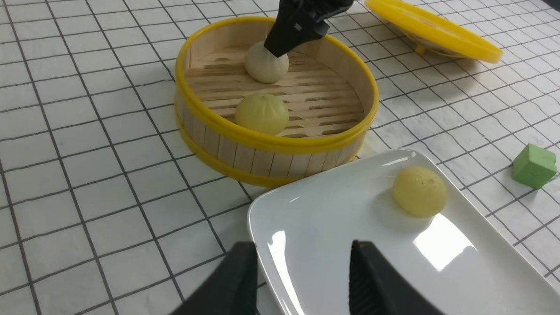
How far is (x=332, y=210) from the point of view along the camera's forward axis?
1.356ft

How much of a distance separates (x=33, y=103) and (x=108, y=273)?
217 millimetres

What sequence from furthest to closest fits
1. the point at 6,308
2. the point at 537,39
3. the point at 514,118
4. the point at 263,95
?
1. the point at 537,39
2. the point at 514,118
3. the point at 263,95
4. the point at 6,308

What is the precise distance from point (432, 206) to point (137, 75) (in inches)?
14.20

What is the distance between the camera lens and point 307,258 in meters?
0.37

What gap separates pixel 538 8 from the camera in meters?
0.96

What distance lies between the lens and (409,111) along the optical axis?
57.1cm

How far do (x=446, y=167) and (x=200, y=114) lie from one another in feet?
0.98

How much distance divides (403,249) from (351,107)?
177mm

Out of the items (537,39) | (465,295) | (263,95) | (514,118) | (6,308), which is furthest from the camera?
(537,39)

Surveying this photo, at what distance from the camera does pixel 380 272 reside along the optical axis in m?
0.10

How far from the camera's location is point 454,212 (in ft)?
1.46

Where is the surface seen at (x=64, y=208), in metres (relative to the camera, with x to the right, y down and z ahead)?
(-0.182, 0.043, 0.366)

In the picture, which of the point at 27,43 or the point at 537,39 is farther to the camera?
the point at 537,39

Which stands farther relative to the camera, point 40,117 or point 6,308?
point 40,117

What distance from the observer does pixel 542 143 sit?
22.87 inches

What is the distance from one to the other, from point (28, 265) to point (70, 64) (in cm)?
25.9

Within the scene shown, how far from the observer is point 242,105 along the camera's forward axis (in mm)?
420

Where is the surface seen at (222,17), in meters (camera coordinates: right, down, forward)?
(-0.087, -0.210, 0.643)

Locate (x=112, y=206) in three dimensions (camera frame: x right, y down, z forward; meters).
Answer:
(-0.146, 0.043, 0.375)

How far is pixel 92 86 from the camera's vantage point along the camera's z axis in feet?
1.57

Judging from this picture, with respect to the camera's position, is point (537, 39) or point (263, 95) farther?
point (537, 39)

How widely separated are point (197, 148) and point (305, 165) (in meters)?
0.11
